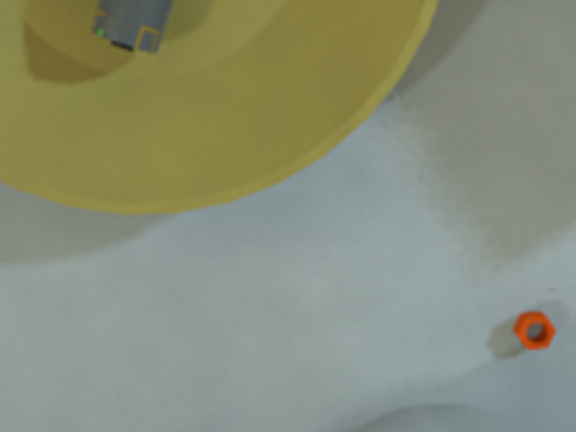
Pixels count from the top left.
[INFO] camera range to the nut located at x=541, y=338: 25.9 centimeters
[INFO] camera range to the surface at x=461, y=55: 24.4 centimeters
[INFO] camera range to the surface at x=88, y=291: 25.0 centimeters
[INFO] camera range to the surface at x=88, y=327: 25.2 centimeters
